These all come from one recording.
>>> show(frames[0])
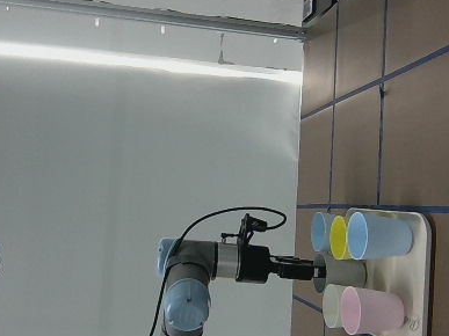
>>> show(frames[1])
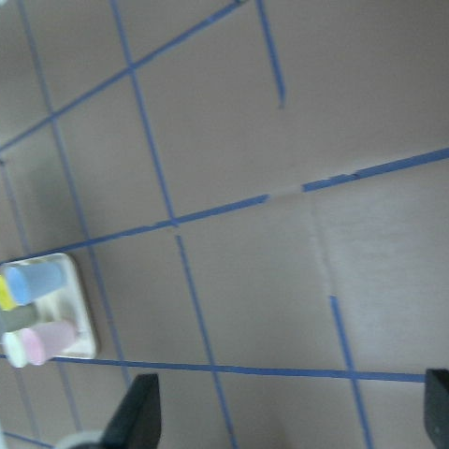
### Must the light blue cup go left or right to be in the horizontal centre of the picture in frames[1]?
Right.

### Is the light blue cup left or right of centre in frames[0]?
Right.

